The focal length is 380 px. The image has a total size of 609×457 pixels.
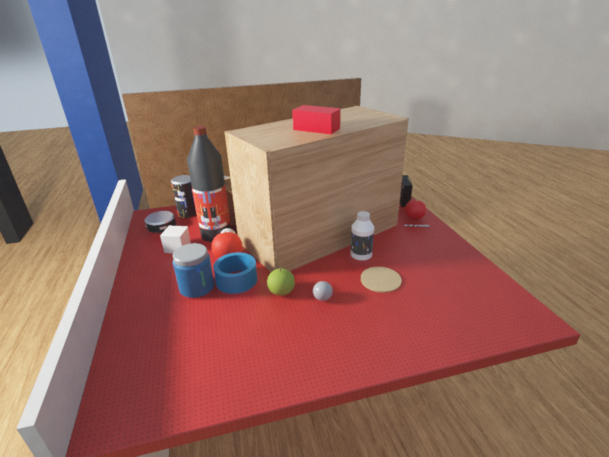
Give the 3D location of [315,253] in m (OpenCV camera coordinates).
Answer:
(0.028, 0.063, 0.980)

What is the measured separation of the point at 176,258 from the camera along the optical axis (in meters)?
0.828

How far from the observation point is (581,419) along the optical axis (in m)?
1.320

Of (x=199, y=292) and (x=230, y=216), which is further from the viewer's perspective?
(x=230, y=216)

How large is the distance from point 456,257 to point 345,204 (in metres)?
0.318

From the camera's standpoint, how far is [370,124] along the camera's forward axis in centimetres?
94.6

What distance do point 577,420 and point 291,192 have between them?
129.9cm

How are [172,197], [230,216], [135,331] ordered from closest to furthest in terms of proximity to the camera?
[135,331], [230,216], [172,197]

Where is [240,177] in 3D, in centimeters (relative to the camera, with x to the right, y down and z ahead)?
(-15.5, -12.4, 92.7)

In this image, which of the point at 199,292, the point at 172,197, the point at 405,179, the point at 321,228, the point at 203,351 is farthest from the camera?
the point at 172,197

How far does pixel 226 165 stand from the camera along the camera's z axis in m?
1.637

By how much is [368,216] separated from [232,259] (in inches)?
13.66

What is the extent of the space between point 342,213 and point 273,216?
208mm

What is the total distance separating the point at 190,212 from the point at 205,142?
0.305 m

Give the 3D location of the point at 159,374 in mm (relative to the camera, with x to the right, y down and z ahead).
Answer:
(-260, 262, 690)

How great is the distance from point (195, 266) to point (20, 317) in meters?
1.539

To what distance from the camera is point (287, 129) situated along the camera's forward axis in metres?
0.927

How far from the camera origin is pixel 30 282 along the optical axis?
2.068 meters

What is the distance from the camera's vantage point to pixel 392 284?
0.891 m

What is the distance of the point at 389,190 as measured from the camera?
1053 mm

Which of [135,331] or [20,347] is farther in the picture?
[20,347]

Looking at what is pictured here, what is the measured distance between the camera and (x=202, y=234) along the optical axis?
108.4 centimetres
